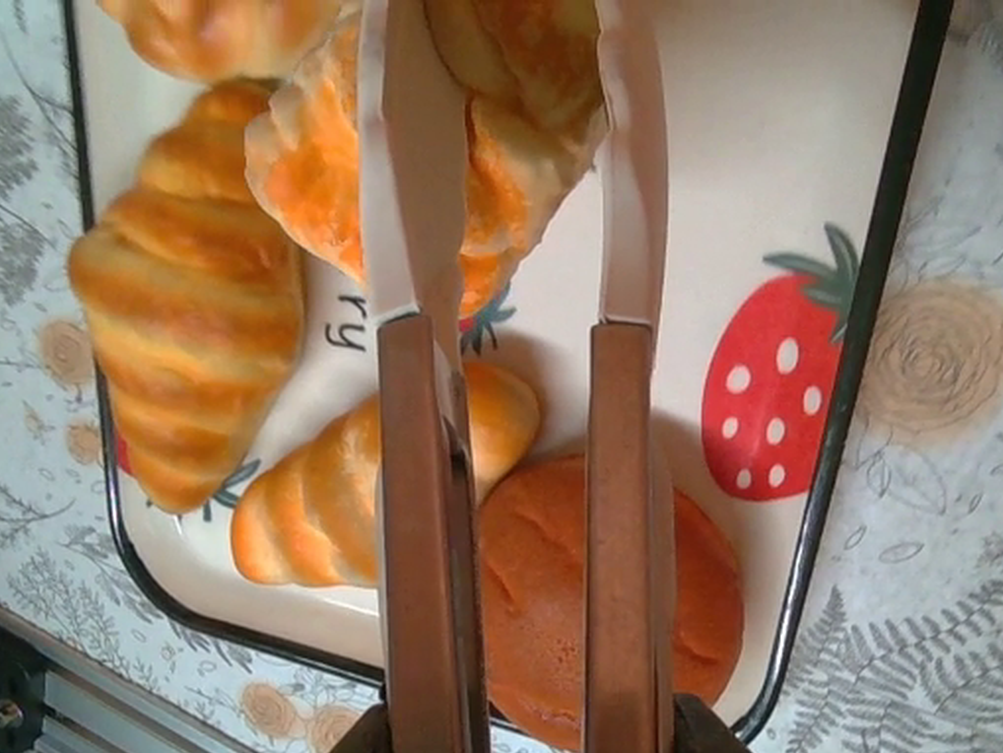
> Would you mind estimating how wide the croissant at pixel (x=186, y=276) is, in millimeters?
67 mm
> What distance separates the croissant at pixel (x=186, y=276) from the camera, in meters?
0.232 m
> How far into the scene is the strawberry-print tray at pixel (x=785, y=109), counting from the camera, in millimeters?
201 mm
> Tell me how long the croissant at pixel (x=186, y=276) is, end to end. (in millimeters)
115 mm
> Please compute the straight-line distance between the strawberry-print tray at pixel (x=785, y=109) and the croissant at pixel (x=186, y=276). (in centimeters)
17.8 cm
